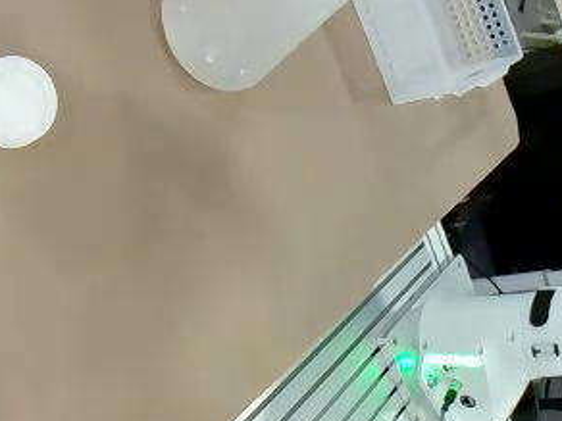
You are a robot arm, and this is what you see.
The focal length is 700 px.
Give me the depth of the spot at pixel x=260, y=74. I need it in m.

0.51 meters

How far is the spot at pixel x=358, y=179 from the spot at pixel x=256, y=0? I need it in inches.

9 inches

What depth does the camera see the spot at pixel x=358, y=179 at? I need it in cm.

63 centimeters

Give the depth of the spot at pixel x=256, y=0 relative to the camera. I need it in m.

0.44 meters

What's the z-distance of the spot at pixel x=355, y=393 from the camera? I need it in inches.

31 inches

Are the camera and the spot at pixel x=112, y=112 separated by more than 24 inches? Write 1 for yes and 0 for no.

0

